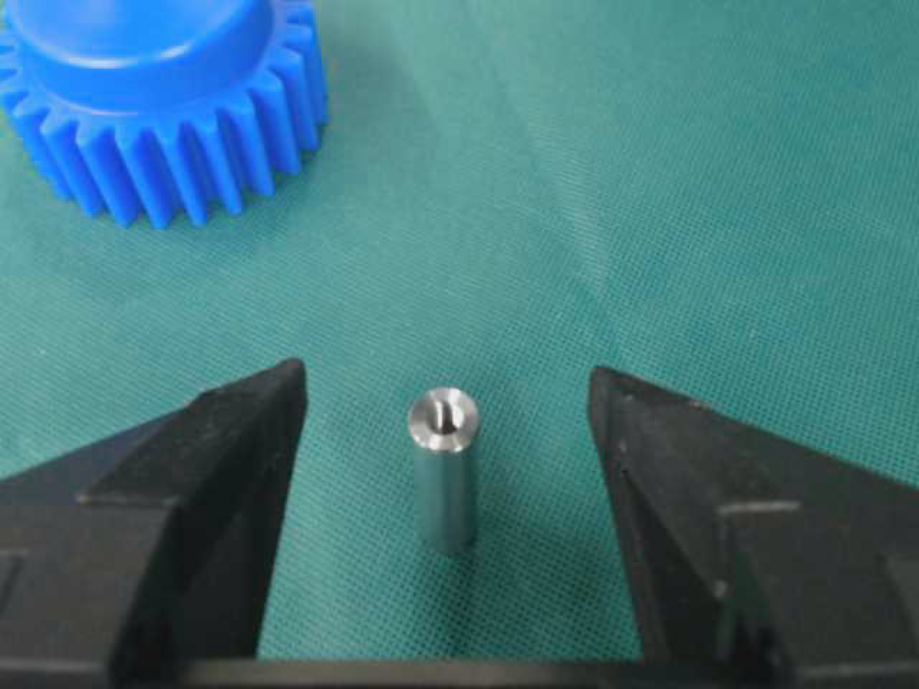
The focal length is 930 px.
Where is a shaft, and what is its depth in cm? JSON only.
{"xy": [442, 481], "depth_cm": 16.7}
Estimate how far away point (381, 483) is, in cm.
19.6
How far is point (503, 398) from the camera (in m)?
0.21
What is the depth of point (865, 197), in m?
0.24
